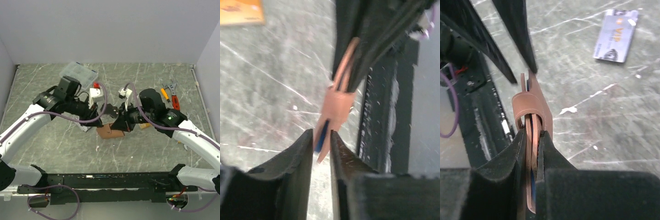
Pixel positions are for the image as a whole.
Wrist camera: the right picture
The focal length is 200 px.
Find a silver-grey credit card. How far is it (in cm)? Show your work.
Pixel: (616, 36)
Edge pixels: (601, 30), (631, 38)
Apparent size = sqrt((631 - 601)^2 + (38 - 30)^2) = 31 px
Actual size: about 5.6 cm
Distance from the camera = focal length * actual size / apparent size = 200 * 5.6 / 31 = 36.1 cm
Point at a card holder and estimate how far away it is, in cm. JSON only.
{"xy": [530, 108], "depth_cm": 13.9}
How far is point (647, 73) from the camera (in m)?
0.335
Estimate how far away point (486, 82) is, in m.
0.463
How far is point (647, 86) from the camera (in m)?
0.331
